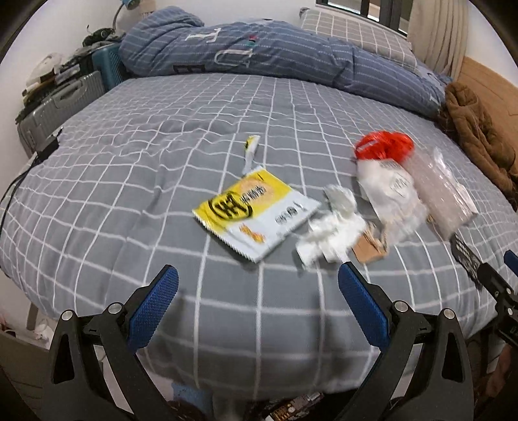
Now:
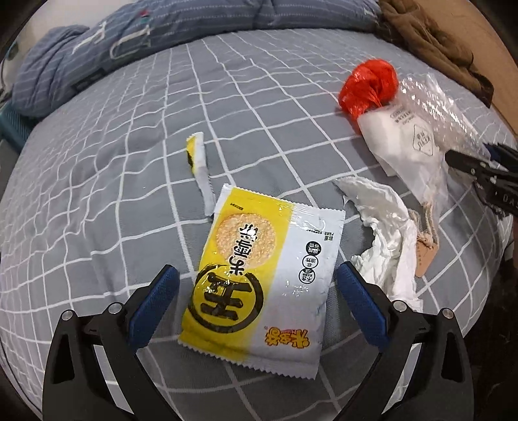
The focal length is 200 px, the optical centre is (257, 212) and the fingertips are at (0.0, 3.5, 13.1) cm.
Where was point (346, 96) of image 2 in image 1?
[361, 148]
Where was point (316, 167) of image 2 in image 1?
[318, 180]
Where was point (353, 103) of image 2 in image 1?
[364, 155]
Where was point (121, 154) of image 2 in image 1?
[204, 129]
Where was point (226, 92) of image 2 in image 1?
[285, 123]
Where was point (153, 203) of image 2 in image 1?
[214, 158]
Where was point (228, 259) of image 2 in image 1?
[243, 194]
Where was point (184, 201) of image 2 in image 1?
[233, 164]
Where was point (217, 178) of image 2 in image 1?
[256, 164]
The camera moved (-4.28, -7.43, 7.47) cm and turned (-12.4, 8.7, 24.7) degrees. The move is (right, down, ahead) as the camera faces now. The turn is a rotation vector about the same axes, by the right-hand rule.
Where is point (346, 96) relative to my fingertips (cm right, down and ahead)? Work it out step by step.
In image 1: (361, 148)
Lens distortion: too large to triangulate
Depth by eye ≈ 16.1 cm
Right of the camera ≈ 9.1 cm
Down from the camera ≈ -11.8 cm
Offset = (right, down, depth) - fingertips = (9.1, -11.8, 16.1) - (0.0, 3.5, 13.1) = (9.1, -15.3, 3.0) cm
Is that point where the fingertips would close? no
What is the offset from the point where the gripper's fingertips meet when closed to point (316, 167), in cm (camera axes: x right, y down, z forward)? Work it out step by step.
In image 1: (318, 180)
Lens distortion: small
Corrected for the turn = (318, 180) rotated by (12.4, -8.7, -24.7) degrees = (261, 118)
Parallax in x = 261 - 316 = -55 px
Pixels from centre = 261 - 257 = 4 px
Depth = (focal length · move right - pixels from centre · move ahead) / parallax = (200 · (-4.28) - 4 · 7.47) / (-55) = (-856 - 29.88) / (-55) = -885.88 / (-55) = 16.1 cm
Right of the camera ≈ 5.1 cm
Down from the camera ≈ -3.9 cm
Offset = (right, down, depth) - fingertips = (5.1, -3.9, 16.1) - (0.0, 3.5, 13.1) = (5.1, -7.4, 3.0) cm
Is that point where the fingertips would close? no
